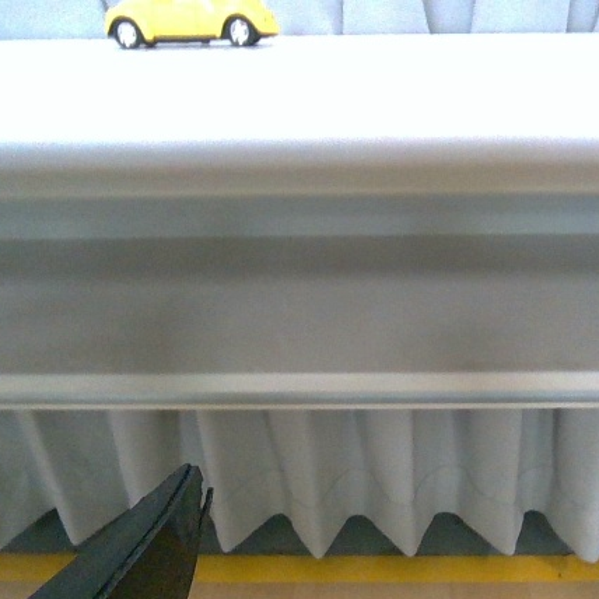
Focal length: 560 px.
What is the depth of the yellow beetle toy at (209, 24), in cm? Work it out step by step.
Physical size ~ 14.3 cm
Edges: (104, 24), (277, 24)
Apparent size = 277 - 104 = 173 px
Depth = focal length * physical size / apparent size = 560 * 14.3 / 173 = 46.3 cm
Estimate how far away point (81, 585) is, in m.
0.07
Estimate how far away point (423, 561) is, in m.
0.81
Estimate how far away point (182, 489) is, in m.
0.09
